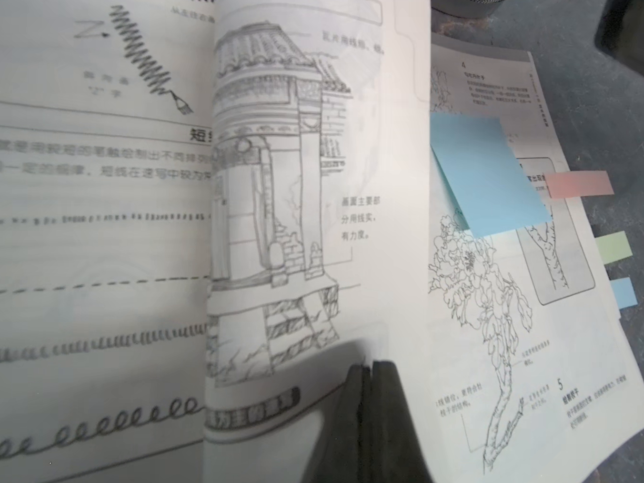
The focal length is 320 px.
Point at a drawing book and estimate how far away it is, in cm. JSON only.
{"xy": [174, 218], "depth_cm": 10.4}
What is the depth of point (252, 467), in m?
0.080
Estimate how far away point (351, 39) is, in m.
0.107
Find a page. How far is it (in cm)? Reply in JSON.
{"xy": [59, 24], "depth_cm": 10.4}
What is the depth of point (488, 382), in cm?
15.7
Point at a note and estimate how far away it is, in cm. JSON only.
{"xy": [498, 198], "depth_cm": 20.2}
